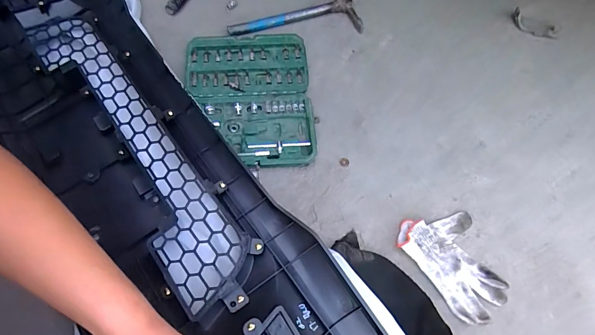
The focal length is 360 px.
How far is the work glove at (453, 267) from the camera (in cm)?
58.0
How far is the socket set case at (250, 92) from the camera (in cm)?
68.7
